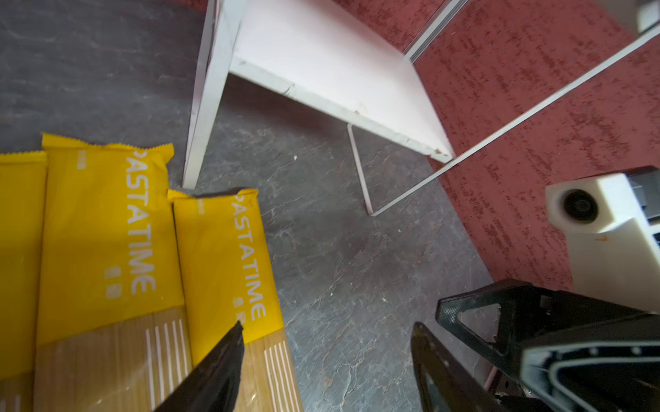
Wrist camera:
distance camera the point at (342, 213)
0.378 meters.

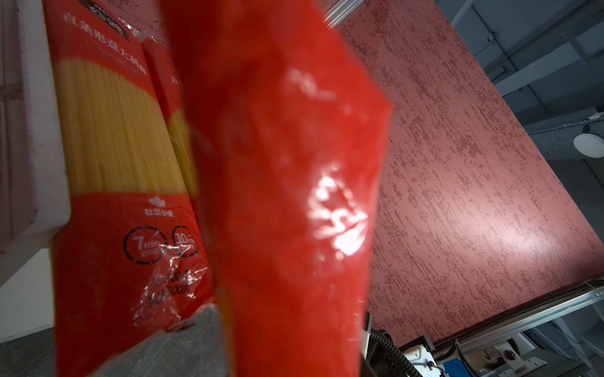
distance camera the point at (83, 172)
0.112 meters.

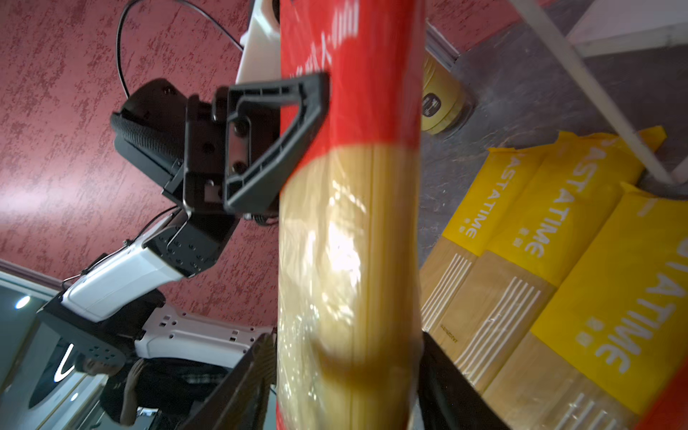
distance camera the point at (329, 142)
0.081 meters.

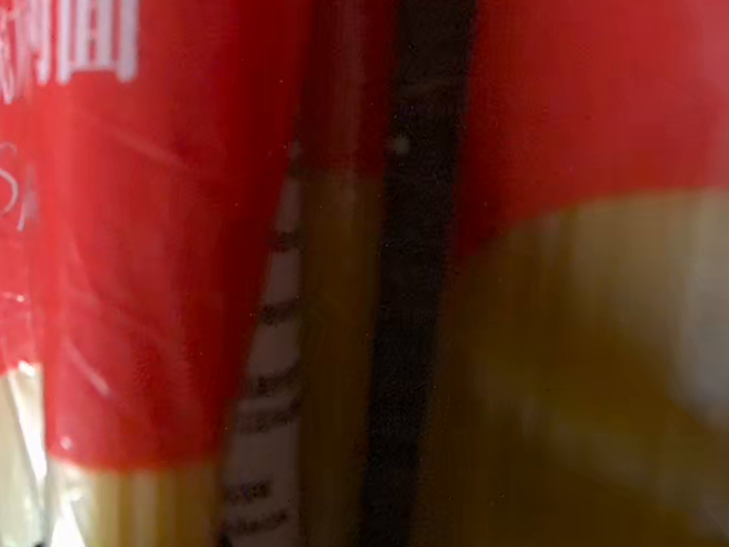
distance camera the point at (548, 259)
0.077 meters.

